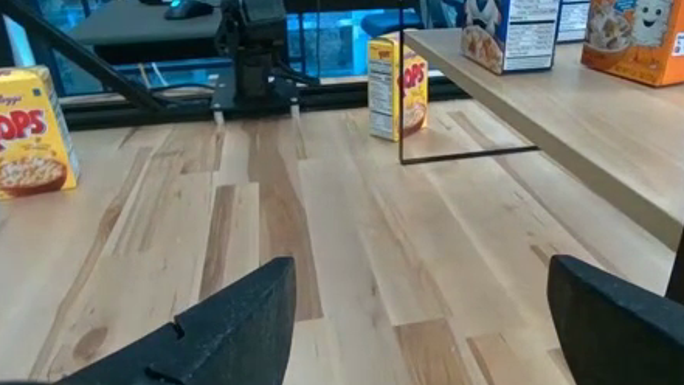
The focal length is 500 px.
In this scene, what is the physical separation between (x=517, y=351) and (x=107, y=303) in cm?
29.3

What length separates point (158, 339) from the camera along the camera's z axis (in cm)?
7.1

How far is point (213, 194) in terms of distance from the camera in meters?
0.530

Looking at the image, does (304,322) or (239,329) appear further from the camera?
(304,322)

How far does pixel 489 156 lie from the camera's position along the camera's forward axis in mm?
584

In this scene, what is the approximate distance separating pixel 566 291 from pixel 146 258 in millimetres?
397

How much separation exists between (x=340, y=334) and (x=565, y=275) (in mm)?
260

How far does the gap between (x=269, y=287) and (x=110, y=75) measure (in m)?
0.712

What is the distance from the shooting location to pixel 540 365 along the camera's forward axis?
301 millimetres

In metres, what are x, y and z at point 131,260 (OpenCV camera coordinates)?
(-0.174, 0.056, 0.430)

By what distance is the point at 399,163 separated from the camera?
1.893 feet

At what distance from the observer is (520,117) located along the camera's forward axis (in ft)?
0.901

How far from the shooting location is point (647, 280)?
367 millimetres

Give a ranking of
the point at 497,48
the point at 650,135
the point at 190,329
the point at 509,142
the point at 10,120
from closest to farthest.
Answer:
the point at 190,329 → the point at 650,135 → the point at 497,48 → the point at 10,120 → the point at 509,142

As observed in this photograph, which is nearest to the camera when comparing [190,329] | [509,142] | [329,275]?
[190,329]

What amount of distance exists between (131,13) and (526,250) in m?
1.198

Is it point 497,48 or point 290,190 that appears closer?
point 497,48

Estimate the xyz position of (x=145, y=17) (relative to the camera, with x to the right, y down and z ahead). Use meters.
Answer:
(-0.455, -0.406, 1.199)

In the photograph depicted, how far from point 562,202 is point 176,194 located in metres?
0.392

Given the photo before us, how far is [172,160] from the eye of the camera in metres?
0.614

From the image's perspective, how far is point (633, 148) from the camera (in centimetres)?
22.3

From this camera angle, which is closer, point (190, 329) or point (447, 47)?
point (190, 329)

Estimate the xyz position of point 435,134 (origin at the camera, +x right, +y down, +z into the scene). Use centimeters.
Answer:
(12.4, -7.7, 65.8)
